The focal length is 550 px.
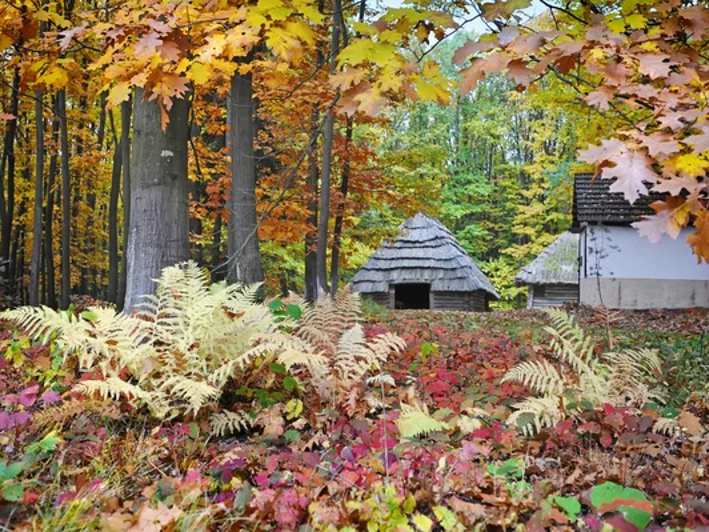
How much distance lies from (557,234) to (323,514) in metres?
31.6

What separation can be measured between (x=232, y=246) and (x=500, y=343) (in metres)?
4.58

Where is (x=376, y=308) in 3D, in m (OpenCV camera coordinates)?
(0.54, 1.06, 13.49)

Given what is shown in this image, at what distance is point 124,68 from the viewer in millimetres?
3364

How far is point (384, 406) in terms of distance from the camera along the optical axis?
11.1 feet

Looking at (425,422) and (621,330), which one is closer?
(425,422)

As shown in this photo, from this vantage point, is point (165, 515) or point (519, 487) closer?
point (165, 515)

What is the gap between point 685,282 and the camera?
57.7ft

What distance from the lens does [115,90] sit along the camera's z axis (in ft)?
10.9

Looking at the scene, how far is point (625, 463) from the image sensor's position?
268 centimetres

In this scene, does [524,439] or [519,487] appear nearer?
[519,487]

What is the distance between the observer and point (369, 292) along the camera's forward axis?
2287cm

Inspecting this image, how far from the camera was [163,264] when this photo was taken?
4807 millimetres

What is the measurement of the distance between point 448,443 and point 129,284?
3.18m

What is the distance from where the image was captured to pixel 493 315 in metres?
15.6

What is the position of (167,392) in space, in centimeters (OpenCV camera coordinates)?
(-121, 82, 349)

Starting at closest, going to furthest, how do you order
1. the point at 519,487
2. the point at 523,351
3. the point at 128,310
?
the point at 519,487 < the point at 128,310 < the point at 523,351

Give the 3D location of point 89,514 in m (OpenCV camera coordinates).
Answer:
(-1.10, 1.03, 2.26)

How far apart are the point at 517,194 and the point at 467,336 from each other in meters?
28.8

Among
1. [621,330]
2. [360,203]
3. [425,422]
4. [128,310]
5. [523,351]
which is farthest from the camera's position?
[360,203]

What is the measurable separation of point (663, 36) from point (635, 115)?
29.8 ft

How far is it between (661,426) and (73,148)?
60.3 ft

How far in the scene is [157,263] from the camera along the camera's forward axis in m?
4.81
